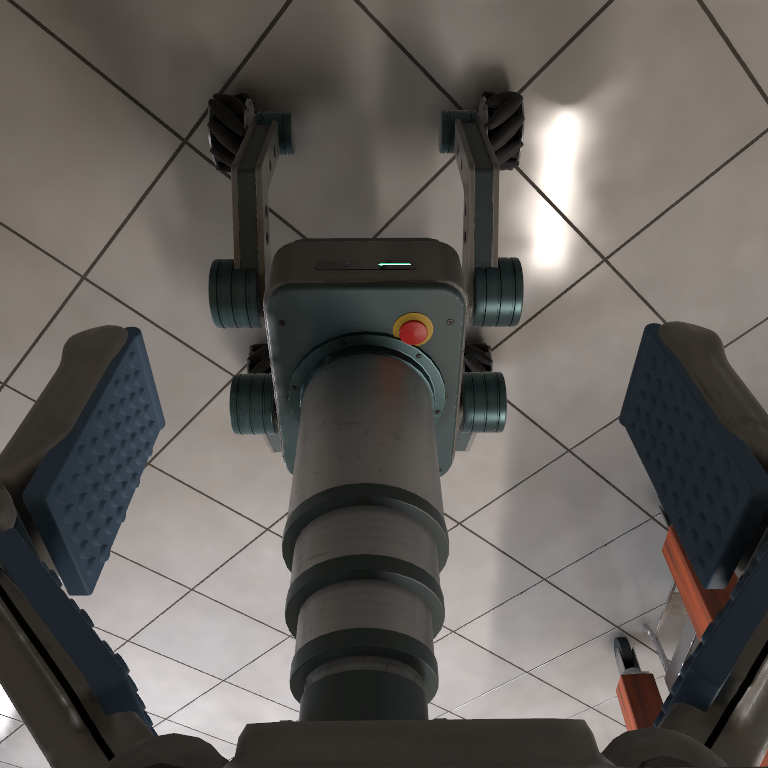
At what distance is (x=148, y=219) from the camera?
112.1 cm

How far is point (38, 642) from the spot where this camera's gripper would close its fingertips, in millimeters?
80

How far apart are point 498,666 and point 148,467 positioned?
120.7 cm

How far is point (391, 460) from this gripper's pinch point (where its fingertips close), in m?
0.52

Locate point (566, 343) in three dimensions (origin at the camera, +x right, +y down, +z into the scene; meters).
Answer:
(0.350, -0.078, 1.284)

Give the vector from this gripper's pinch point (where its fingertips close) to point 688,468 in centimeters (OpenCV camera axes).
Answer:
(4.9, 1.7, -2.4)

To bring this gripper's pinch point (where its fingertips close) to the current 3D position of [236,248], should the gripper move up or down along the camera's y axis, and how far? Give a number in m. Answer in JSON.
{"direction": "up", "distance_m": 0.165}

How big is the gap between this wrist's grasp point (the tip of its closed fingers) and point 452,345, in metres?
0.67

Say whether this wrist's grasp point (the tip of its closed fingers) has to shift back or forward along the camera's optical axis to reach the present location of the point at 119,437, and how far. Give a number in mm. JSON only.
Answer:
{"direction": "back", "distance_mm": 19}

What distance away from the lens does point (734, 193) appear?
3.619 feet

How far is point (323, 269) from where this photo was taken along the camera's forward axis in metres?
0.77

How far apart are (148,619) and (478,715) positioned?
1108 mm

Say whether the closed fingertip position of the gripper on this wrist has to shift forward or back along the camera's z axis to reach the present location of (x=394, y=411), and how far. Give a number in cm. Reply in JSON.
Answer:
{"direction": "forward", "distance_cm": 57.3}

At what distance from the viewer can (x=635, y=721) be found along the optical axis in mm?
1676

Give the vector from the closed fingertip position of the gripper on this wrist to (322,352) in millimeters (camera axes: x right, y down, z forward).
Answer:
(-75, -35, 660)

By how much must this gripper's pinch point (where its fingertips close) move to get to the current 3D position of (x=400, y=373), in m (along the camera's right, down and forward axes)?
(0.017, -0.010, 0.634)

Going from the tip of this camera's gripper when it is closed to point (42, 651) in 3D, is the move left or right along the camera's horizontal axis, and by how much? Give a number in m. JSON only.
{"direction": "left", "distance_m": 0.040}

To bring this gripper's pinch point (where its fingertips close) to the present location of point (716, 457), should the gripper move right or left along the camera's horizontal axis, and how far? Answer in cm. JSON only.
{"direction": "right", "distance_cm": 5.0}

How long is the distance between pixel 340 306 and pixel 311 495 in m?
0.24

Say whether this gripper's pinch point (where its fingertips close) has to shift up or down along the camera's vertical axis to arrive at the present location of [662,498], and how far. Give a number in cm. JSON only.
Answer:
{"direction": "down", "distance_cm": 2.3}
